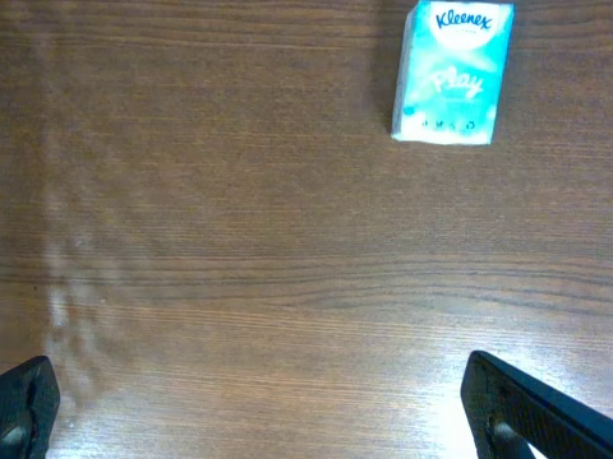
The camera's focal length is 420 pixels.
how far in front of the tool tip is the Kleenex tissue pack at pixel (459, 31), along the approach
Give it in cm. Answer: Roughly 18.0 cm.
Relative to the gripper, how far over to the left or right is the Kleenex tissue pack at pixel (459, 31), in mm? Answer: About 108 mm to the right, I think.
